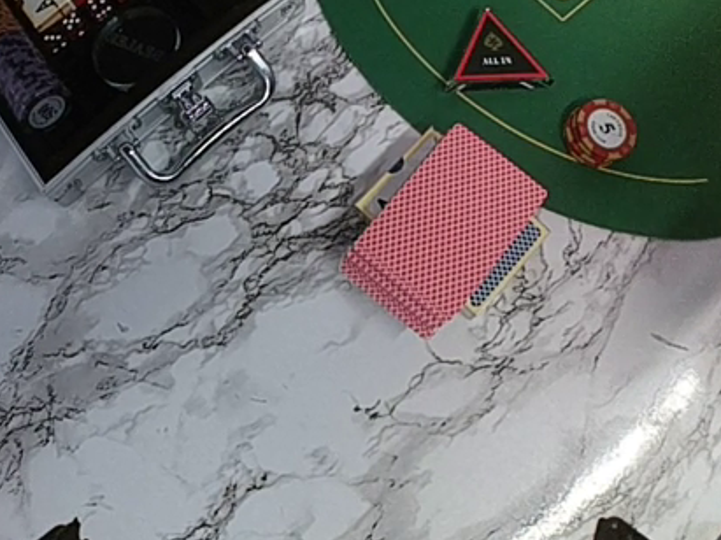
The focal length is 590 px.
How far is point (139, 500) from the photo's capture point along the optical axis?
314 mm

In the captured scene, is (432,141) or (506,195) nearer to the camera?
(506,195)

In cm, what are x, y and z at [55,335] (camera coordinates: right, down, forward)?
(-18.8, 4.2, 33.2)

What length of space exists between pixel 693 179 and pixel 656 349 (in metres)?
0.12

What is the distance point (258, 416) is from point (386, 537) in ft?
0.33

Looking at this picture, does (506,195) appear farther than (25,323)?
No

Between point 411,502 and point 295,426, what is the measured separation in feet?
0.26

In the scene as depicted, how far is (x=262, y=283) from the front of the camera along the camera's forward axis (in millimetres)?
337

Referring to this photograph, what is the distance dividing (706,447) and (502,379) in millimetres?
144

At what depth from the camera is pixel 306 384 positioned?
32.6cm

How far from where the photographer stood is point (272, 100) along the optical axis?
0.36m

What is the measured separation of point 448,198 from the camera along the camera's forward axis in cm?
30.7

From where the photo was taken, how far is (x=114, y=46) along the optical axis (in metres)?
0.35

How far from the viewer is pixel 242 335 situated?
0.33 metres

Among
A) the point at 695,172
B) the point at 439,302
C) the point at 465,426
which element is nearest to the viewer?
the point at 439,302

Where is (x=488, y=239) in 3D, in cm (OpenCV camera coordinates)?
(6.7, -1.6, 30.4)

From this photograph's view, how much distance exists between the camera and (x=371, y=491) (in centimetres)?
31.6

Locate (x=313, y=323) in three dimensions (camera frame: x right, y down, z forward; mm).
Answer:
(-27, 30, 333)

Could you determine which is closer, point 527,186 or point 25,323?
point 527,186

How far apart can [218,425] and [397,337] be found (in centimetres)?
11.3

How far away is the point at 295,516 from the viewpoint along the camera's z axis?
0.31 m

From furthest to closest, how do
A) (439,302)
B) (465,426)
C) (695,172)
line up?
(695,172), (465,426), (439,302)

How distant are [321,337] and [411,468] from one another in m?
0.09
